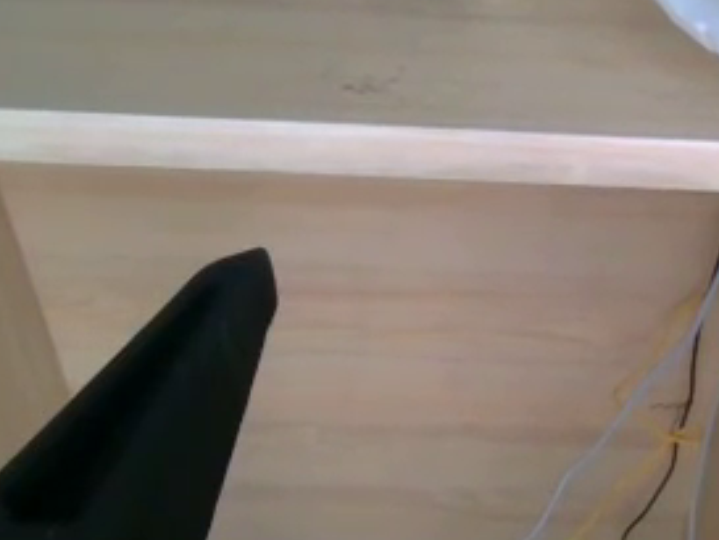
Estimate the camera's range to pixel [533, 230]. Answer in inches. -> 30.8 inches
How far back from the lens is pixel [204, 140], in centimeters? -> 29.5 centimeters
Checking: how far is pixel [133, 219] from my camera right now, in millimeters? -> 844 millimeters
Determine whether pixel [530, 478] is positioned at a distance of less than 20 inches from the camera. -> No
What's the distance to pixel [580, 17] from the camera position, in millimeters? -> 358 millimeters
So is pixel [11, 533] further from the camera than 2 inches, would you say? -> Yes
